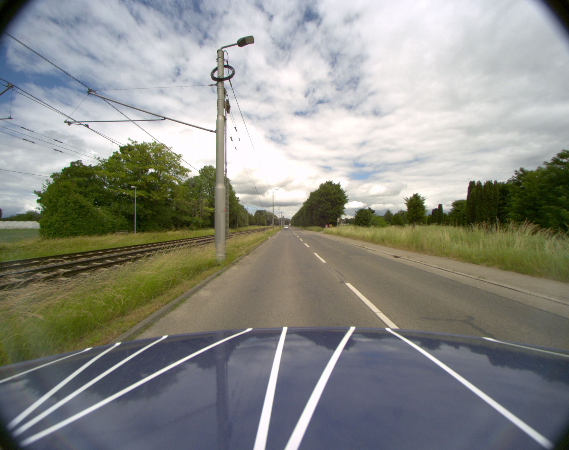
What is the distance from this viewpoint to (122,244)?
57.7 feet

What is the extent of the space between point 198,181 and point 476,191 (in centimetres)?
5522

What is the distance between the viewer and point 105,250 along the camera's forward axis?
16.0 m

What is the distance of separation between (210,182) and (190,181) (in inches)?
237

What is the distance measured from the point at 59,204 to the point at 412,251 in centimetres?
2969

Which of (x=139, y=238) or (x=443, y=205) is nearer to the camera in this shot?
(x=139, y=238)

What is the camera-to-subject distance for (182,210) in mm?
43502

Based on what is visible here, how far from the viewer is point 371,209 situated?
49903 millimetres

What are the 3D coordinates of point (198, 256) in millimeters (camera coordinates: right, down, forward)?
(-2859, 972, 6564)

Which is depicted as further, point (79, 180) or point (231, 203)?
point (231, 203)

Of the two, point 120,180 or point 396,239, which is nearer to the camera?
point 396,239

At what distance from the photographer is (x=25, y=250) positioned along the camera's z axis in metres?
12.2

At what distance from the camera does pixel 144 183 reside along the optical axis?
29579 mm

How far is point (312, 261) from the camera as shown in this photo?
9.15 meters

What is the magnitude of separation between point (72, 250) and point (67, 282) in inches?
442

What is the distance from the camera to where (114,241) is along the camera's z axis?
17.8 metres

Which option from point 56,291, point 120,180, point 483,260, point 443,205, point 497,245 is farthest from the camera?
point 443,205

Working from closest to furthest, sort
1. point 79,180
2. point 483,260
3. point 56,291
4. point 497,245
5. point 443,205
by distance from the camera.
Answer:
point 56,291, point 483,260, point 497,245, point 79,180, point 443,205

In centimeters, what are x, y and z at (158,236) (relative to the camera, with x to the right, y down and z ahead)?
(-1606, 116, 2531)

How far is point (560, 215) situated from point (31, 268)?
22920mm

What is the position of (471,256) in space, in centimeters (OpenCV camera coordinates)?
(746, 119, 801)

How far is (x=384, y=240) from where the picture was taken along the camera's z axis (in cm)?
1509

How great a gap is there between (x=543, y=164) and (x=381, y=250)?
8.76 metres
